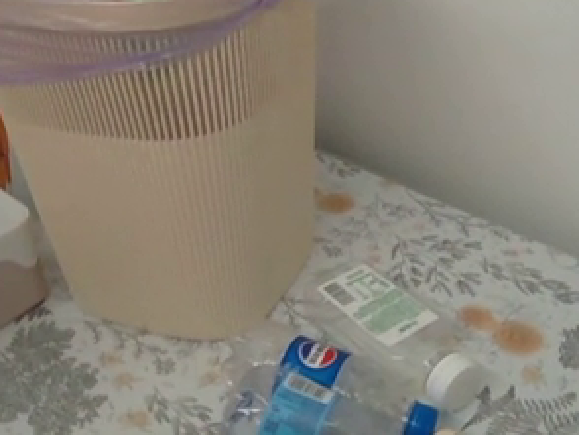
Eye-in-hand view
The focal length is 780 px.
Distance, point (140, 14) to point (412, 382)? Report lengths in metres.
Just about 0.32 metres.
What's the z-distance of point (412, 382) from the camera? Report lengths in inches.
22 inches.
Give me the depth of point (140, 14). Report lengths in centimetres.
47 centimetres.
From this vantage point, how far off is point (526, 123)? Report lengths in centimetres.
That's 75 centimetres.
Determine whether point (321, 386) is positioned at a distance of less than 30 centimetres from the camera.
No.
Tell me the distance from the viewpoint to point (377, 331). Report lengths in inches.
Close to 23 inches.
